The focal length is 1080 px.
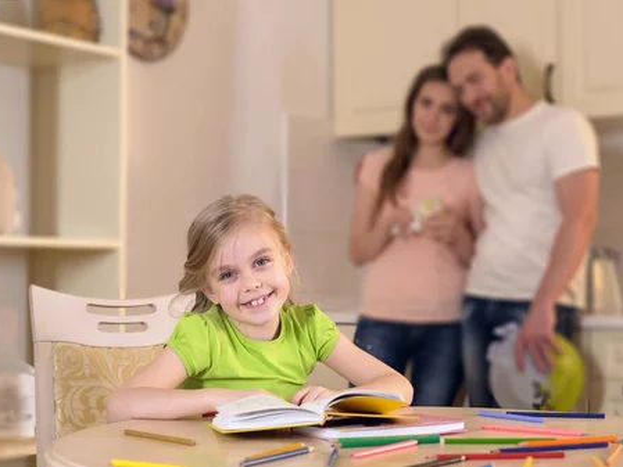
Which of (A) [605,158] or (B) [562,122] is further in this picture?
(A) [605,158]

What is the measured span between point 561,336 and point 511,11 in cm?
121

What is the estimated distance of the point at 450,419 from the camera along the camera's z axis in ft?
5.00

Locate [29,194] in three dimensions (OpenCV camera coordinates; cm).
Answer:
(-86, -12, 328)

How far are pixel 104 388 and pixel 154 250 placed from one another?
5.69ft

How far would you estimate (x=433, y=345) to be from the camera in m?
3.30

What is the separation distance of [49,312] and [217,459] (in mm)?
762

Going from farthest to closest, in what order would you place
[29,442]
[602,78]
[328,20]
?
[328,20]
[602,78]
[29,442]

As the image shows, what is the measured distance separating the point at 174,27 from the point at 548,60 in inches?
49.7

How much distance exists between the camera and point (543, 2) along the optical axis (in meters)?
3.64

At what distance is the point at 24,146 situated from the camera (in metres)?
3.26

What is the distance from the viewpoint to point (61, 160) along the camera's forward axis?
3221 mm

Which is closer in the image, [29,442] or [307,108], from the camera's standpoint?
[29,442]

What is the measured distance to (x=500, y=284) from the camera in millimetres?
3209

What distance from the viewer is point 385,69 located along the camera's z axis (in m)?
4.00

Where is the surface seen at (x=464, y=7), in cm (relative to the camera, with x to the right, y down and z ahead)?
(54, -80, 382)

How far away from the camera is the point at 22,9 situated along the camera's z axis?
10.6 feet

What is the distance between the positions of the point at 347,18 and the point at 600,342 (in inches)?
63.3

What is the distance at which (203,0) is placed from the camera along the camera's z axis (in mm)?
3807

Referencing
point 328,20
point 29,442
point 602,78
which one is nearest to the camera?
point 29,442

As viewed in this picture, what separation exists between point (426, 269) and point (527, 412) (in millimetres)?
1652

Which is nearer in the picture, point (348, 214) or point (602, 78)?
point (602, 78)

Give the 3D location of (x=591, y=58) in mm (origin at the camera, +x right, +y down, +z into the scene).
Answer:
(919, -573, 3538)
